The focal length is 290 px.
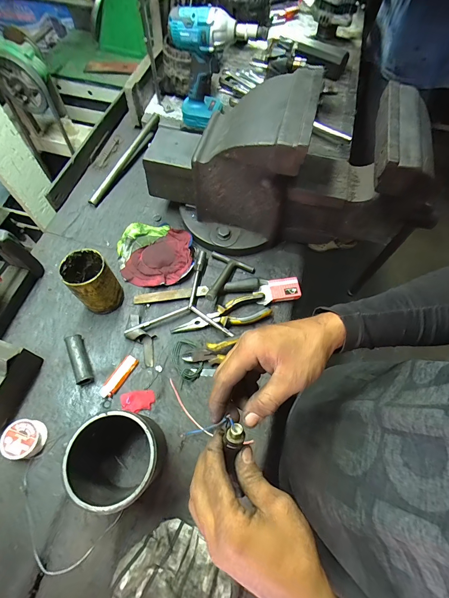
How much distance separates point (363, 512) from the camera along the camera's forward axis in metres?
0.26

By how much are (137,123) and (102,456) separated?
83.9 cm

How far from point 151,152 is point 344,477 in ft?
2.00

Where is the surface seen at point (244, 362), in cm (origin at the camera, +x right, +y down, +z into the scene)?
(1.9, 6.1, 27.5)

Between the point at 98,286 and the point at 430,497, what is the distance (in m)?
0.49

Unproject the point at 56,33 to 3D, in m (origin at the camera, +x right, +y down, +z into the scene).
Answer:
(-0.732, -1.159, 1.249)

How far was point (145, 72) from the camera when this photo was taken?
785 millimetres

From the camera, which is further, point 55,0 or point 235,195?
point 55,0

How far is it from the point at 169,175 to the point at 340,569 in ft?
2.13

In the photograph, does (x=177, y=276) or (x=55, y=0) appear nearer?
(x=177, y=276)

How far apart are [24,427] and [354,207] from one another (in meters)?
0.67

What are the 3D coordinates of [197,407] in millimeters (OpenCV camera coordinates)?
(-47, 192, 507)

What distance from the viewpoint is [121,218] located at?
0.69m

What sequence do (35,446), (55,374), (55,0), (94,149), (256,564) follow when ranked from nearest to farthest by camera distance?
1. (256,564)
2. (35,446)
3. (55,374)
4. (94,149)
5. (55,0)

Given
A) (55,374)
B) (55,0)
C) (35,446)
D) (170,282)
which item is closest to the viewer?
(35,446)

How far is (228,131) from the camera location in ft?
1.57

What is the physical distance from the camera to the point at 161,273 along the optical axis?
1.972 feet

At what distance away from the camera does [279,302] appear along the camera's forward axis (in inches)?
23.23

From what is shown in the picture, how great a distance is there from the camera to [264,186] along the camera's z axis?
0.50m

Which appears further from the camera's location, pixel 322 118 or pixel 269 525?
pixel 322 118

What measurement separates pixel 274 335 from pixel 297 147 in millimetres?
282

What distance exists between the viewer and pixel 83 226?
67.5cm

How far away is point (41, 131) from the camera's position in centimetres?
82.2
